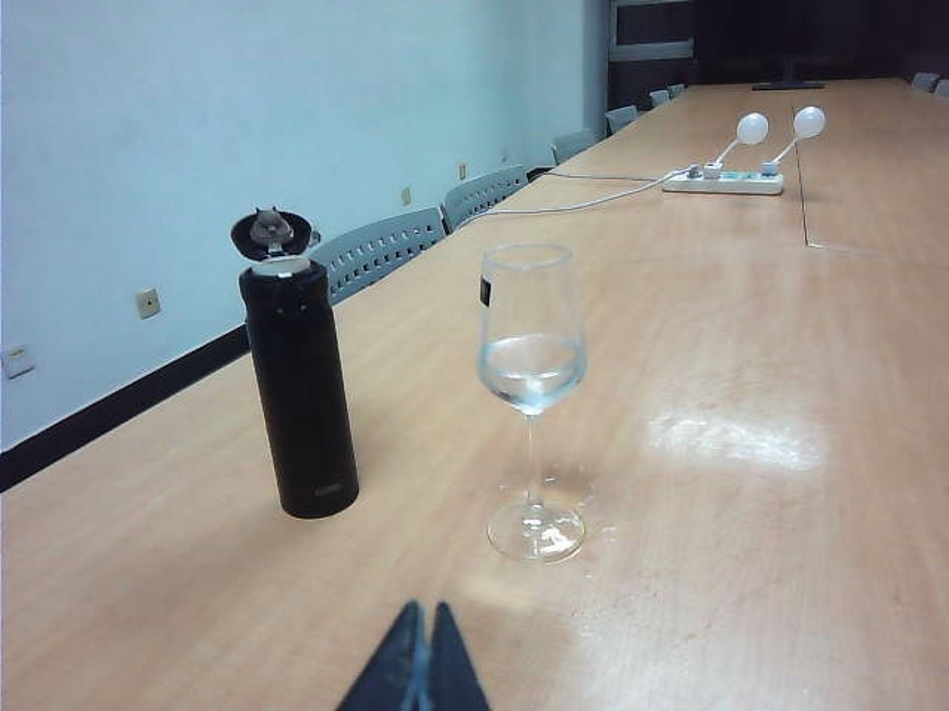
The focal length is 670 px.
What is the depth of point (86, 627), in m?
0.463
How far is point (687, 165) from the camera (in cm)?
202.1
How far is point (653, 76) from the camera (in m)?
5.973
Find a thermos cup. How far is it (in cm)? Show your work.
Pixel: (300, 393)
Edges: (271, 208), (322, 517)
Span in the image = sqrt((322 - 271)^2 + (517 - 208)^2) = 313 px
Physical span: about 25.7 cm
Depth = focal length * physical span / span in the image = 670 * 25.7 / 313 = 55.0 cm
